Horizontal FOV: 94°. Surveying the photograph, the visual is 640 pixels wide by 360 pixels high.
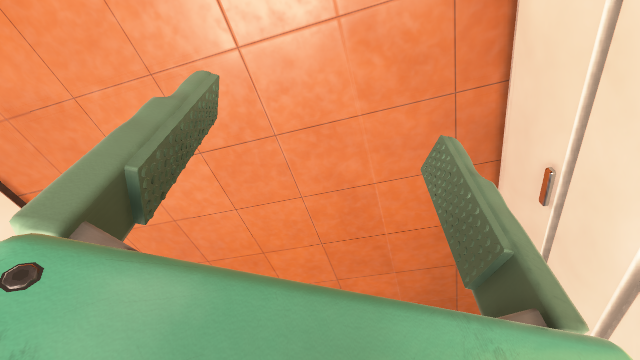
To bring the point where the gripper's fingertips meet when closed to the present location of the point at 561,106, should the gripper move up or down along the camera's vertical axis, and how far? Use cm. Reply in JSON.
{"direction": "up", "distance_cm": 15.0}

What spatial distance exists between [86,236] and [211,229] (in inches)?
63.03

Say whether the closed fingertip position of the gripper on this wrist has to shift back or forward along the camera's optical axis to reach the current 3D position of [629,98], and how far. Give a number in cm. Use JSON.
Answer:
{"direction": "forward", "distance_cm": 38.2}

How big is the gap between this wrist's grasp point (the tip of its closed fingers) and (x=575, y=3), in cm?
76.7

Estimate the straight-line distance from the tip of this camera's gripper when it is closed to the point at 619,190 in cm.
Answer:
73.6

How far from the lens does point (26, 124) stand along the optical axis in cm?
120.7

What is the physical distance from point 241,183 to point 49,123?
78.3cm

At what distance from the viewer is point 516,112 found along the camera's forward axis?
0.941 m

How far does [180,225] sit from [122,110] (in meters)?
0.641

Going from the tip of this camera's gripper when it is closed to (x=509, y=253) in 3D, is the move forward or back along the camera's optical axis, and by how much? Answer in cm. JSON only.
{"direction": "back", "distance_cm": 5.3}

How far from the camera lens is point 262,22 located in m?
0.939

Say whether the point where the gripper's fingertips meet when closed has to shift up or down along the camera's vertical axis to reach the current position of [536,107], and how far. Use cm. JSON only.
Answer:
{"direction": "up", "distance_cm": 17.3}

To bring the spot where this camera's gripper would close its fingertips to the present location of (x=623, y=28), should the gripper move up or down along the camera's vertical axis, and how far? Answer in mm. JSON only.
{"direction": "up", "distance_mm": 232}

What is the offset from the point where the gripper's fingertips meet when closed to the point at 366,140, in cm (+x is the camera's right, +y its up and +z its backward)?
(18.0, 13.1, -104.4)

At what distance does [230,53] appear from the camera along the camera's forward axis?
3.286ft

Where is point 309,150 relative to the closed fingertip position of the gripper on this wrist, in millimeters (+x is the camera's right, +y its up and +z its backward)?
(-47, 95, -1085)

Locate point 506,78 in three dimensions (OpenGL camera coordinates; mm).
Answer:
(632, 344, -1015)

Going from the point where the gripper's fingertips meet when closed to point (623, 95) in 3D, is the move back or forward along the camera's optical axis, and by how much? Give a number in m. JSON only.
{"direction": "forward", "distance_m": 0.393}

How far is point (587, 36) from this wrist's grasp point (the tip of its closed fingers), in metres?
0.737

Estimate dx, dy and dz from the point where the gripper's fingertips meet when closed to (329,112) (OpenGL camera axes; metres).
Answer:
(0.031, 0.227, -0.976)
